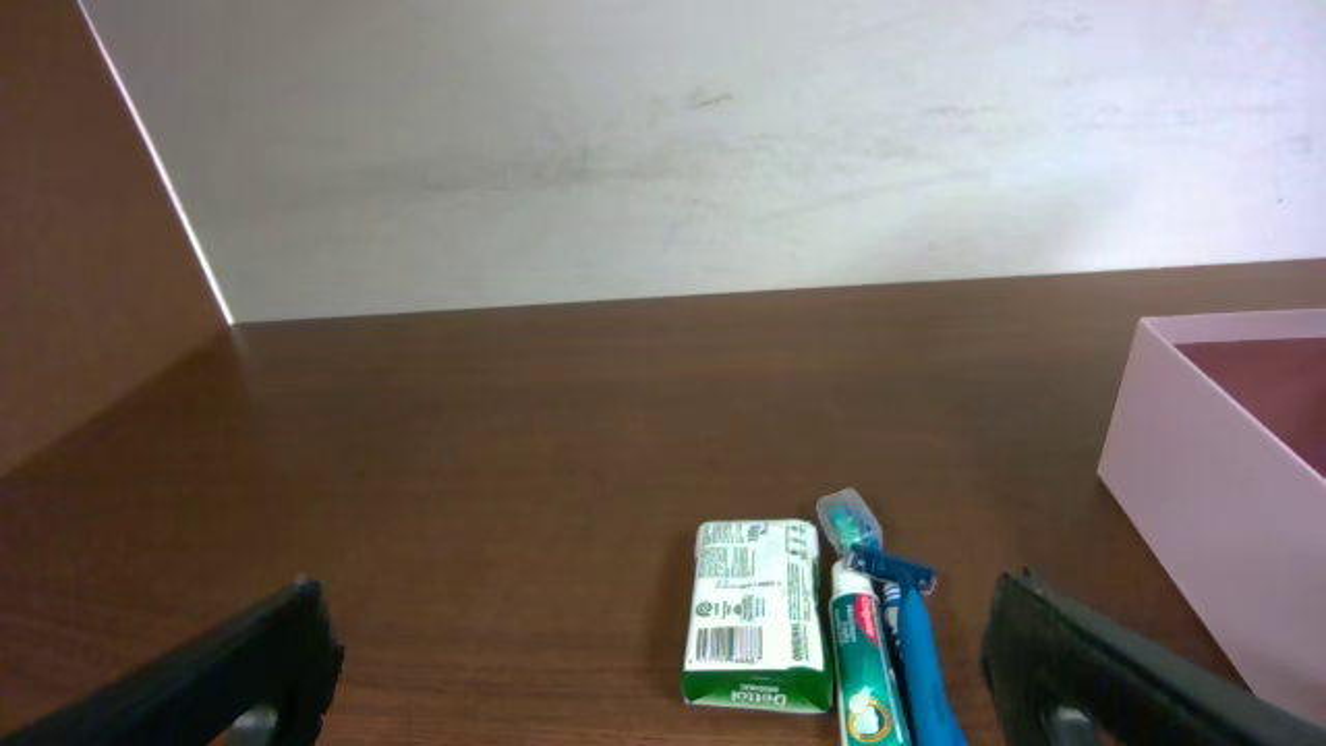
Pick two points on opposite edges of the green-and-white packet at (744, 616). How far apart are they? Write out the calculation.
True size ~ 5.1 cm
Edge pixels: (690, 616), (819, 616)
Size in the image = 819 - 690 = 129 px
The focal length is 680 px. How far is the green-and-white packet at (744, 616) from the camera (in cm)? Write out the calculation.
Distance from the camera = focal length * true size / size in the image = 680 * 5.1 / 129 = 26.9 cm
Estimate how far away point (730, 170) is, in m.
0.569
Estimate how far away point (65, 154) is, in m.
0.539
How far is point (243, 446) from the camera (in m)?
0.482
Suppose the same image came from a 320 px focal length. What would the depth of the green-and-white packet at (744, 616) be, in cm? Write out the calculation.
Distance from the camera = focal length * true size / size in the image = 320 * 5.1 / 129 = 12.7 cm
